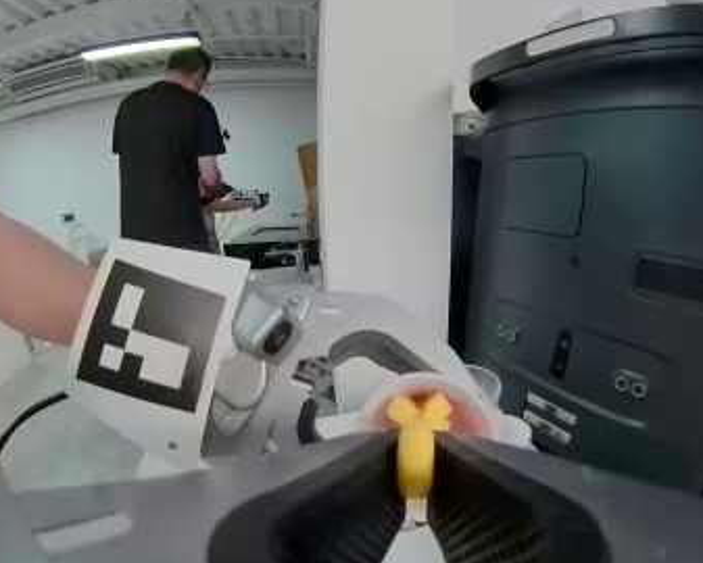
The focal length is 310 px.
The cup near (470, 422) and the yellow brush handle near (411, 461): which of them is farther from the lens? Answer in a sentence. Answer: Between the yellow brush handle near (411, 461) and the cup near (470, 422), the one that lies farther from the camera is the cup.
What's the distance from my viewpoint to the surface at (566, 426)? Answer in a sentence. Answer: From where the picture was taken, the surface at (566, 426) is about 41.0 cm away.
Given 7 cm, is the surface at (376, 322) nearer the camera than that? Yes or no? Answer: No.
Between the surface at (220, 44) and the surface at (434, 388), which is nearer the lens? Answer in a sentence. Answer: Of the surface at (434, 388) and the surface at (220, 44), nearest the camera position is the surface at (434, 388).
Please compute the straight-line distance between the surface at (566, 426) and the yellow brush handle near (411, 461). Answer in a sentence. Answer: The vector from the surface at (566, 426) to the yellow brush handle near (411, 461) has a length of 49.2 cm.
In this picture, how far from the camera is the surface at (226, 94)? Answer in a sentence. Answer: In this image, the depth of the surface at (226, 94) is roughly 303.9 cm.
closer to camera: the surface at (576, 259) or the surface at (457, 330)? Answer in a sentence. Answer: Between the surface at (576, 259) and the surface at (457, 330), the one that comes first in depth is the surface at (576, 259).
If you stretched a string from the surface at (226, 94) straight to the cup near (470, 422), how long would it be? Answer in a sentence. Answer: The direct distance between the surface at (226, 94) and the cup near (470, 422) works out to 380.8 cm.
